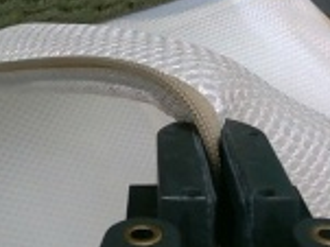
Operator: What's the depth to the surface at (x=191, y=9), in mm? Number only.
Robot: 375
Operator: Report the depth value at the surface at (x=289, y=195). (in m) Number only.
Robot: 0.077
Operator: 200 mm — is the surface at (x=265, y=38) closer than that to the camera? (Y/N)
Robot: N.
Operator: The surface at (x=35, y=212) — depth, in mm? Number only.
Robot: 248
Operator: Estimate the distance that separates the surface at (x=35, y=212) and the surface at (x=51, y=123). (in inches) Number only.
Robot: 2.2
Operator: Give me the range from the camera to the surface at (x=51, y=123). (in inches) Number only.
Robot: 11.0
